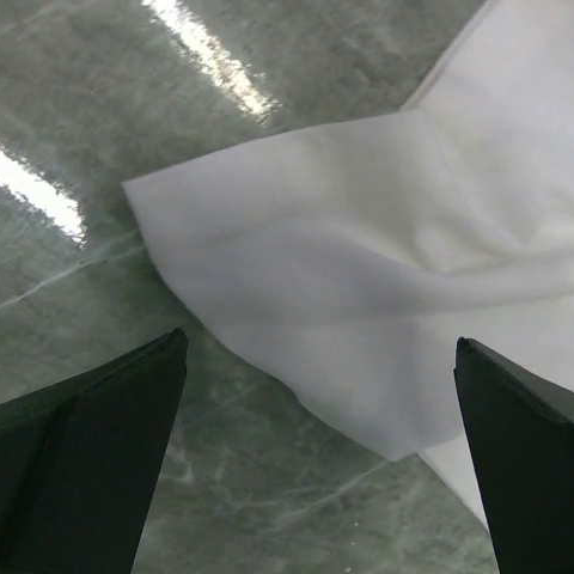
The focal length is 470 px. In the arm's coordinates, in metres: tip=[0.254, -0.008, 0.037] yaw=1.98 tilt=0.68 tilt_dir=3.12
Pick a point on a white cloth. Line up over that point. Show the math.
White cloth: pixel (532, 212)
Going straight down, the gripper lands at: (299, 319)
Error right in the picture: about 0.097 m
Error up in the picture: about 0.037 m
Picture right, in the arm's axes = (cos(yaw), sin(yaw)) = (cos(1.98), sin(1.98)) = (-0.398, 0.917)
Picture up, in the arm's axes = (-sin(yaw), cos(yaw)) = (-0.917, -0.398)
Move = error right * picture right + error up * picture up = 0.097 * (-0.398, 0.917) + 0.037 * (-0.917, -0.398) = (-0.073, 0.074) m
Target = tip + move = (0.254, -0.008) + (-0.073, 0.074) = (0.181, 0.066) m
Distance to move = sqrt((-0.073)^2 + 0.074^2) = 0.104 m
Already lined up (within 0.02 m)? 0.104 >= 0.02, so no
